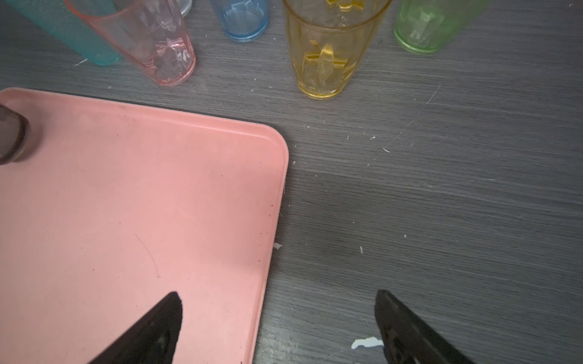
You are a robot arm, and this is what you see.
[request] Compute the up-down displacement of the short pink faceted tumbler from the gripper's pointing axis in the gripper frame. I need it in cm. Digits only. Use signs: + is down.
[reply] -12.3
[request] How far ahead, along the approach direction, is the short pink faceted tumbler from the gripper fingers? I need it in cm. Digits only.
[reply] 16.0
[request] How far forward is the salmon-pink tray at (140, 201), measured from the fingertips along where the gripper points? I need it in cm. Digits only.
[reply] 12.5
[request] teleop check: sideways distance from claw to the short pink faceted tumbler? I need it in cm. Digits only. Count left as positive.
[reply] 12.0
